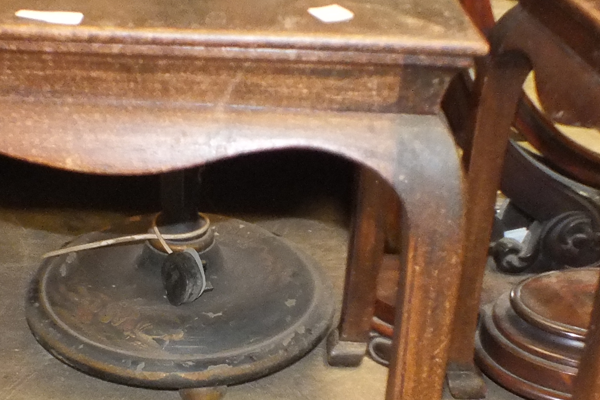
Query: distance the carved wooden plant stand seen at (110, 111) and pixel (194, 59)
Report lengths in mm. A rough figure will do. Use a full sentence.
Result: distance from the carved wooden plant stand seen at (110, 111) to pixel (194, 59) is roughly 58 mm
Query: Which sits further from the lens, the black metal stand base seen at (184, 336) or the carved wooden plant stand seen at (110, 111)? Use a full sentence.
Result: Checking the carved wooden plant stand seen at (110, 111) against the black metal stand base seen at (184, 336), the farther from the camera turns out to be the black metal stand base.
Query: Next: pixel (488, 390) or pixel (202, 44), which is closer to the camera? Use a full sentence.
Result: Between pixel (202, 44) and pixel (488, 390), the nearer to the camera turns out to be pixel (202, 44).
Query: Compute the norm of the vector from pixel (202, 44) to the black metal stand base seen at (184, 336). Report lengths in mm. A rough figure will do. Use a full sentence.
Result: From pixel (202, 44) to the black metal stand base seen at (184, 336) it is 427 mm.
